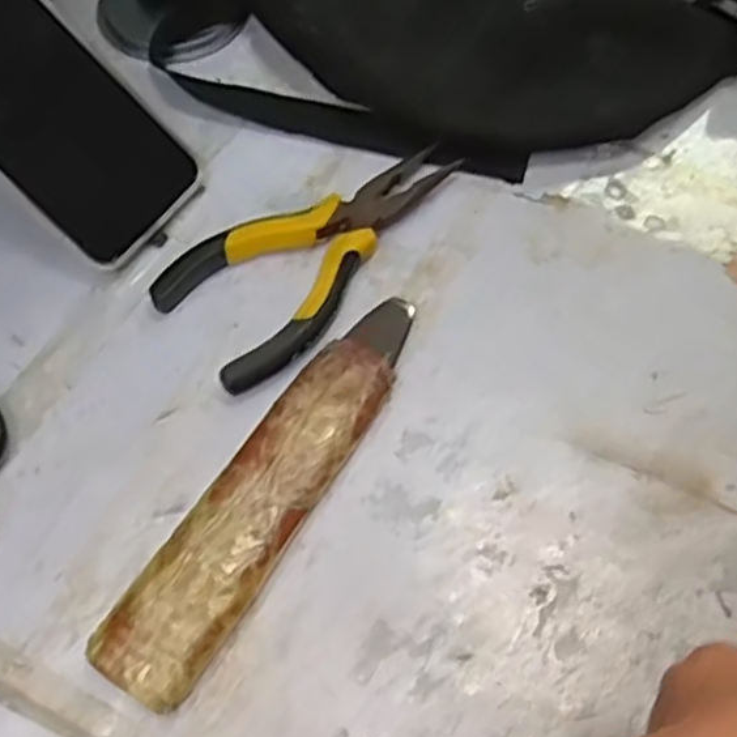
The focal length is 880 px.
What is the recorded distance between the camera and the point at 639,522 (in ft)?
1.170

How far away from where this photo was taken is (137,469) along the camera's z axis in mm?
365

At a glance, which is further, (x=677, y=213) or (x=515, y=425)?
(x=677, y=213)

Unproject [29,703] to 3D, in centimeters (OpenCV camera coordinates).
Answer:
(-12.4, 12.3, 32.4)

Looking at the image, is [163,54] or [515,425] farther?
[163,54]

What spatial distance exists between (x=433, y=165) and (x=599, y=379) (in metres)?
0.137

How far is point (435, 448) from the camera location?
0.371 meters

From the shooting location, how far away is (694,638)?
33.8cm

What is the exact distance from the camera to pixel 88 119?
1.319ft

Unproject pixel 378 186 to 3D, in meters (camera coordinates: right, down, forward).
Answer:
(0.005, -0.087, 0.420)

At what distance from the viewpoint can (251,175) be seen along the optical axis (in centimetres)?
43.4

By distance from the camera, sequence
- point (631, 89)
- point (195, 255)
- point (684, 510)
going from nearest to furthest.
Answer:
point (684, 510), point (195, 255), point (631, 89)

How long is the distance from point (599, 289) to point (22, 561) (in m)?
0.275

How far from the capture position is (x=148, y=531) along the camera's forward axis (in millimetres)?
354

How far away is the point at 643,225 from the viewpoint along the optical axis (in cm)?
42.6

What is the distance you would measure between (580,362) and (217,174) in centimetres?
19.9

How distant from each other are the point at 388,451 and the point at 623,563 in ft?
0.341

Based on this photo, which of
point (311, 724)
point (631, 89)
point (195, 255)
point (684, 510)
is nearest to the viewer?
point (311, 724)

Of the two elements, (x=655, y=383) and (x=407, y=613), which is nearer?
(x=407, y=613)

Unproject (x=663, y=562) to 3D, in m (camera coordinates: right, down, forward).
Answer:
(0.117, 0.077, 0.350)

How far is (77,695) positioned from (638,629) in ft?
0.694

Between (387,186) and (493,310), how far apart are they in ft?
0.258

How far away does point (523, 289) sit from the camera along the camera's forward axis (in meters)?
0.406
